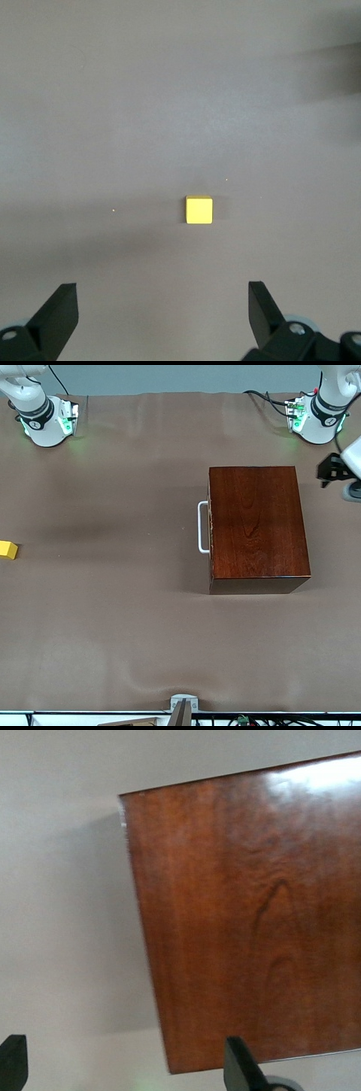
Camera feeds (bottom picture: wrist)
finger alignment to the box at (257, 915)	13.1 cm right, then 5.7 cm up
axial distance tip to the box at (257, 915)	21.1 cm
